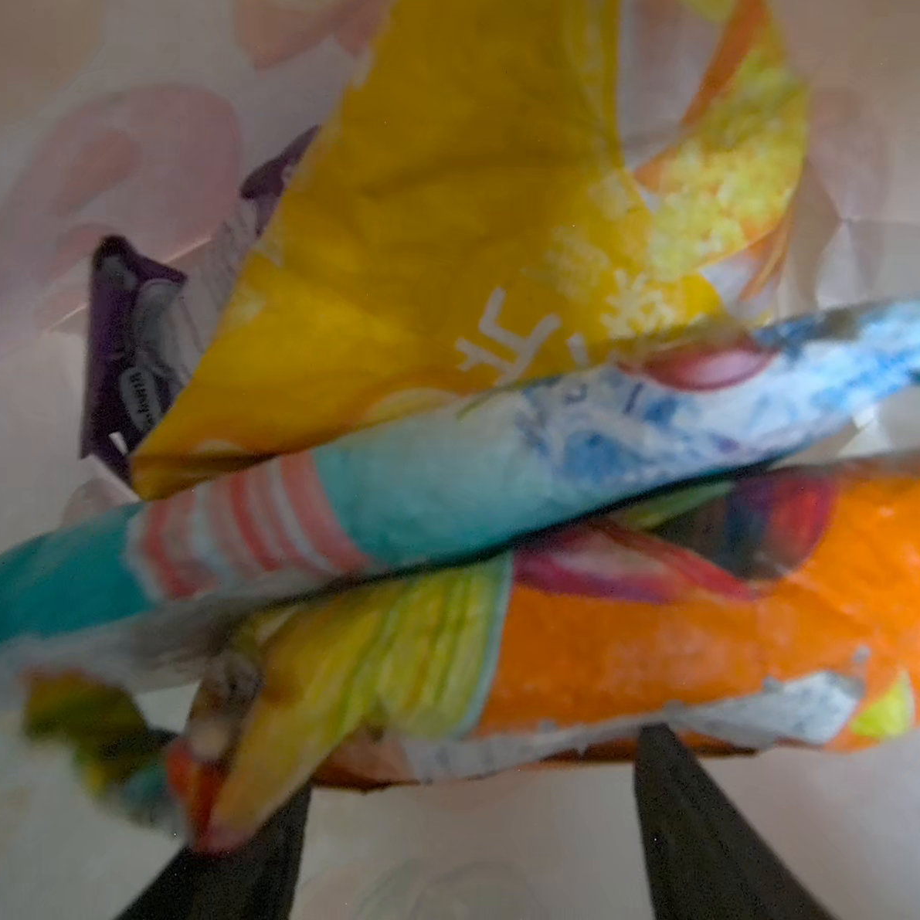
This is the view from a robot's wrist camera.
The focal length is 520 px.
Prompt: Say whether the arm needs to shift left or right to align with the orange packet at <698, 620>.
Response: Right.

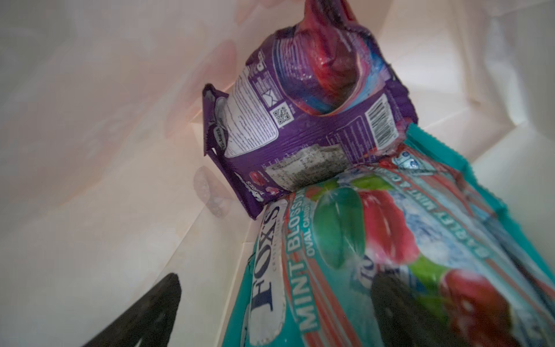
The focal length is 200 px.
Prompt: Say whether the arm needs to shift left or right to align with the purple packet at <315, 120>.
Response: Right.

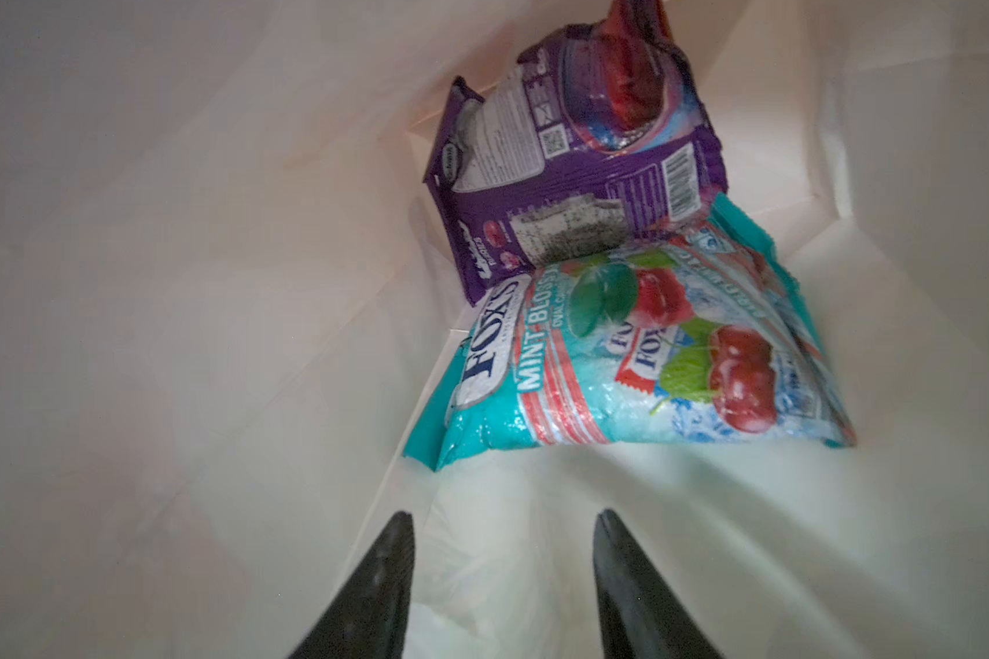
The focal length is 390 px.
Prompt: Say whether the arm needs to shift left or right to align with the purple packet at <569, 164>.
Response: Right.

